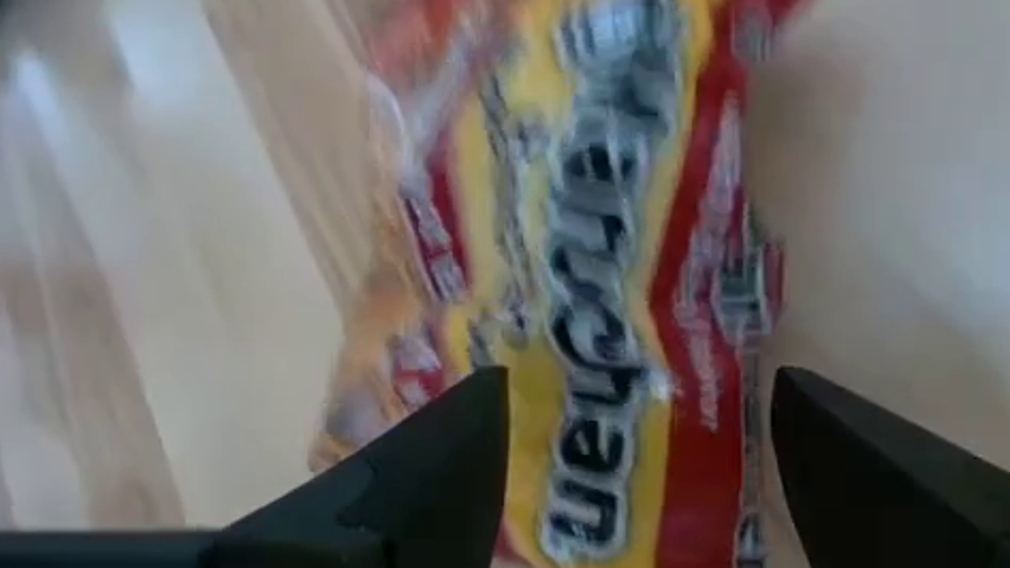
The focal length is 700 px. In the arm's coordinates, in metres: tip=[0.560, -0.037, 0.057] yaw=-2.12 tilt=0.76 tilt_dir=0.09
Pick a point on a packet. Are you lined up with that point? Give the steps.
Packet: at (605, 361)
Where the gripper would land if lowered straight down: (657, 400)
Offset right in the image ≈ -0.007 m
Offset up in the image ≈ 0.006 m
Image right, in the arm's axes = (cos(yaw), sin(yaw)) = (cos(-2.12), sin(-2.12)) = (-0.522, -0.853)
Image up, in the arm's axes = (-sin(yaw), cos(yaw)) = (0.853, -0.522)
Move = offset right · image right + offset up · image up = -0.007 · (-0.522, -0.853) + 0.006 · (0.853, -0.522) = (0.009, 0.003) m
Target = tip + move = (0.560, -0.037) + (0.009, 0.003) = (0.569, -0.034) m
Length of the move = √(0.009² + 0.003²) = 0.009 m
Lined up (within 0.02 m)? 0.009 < 0.02, so yes
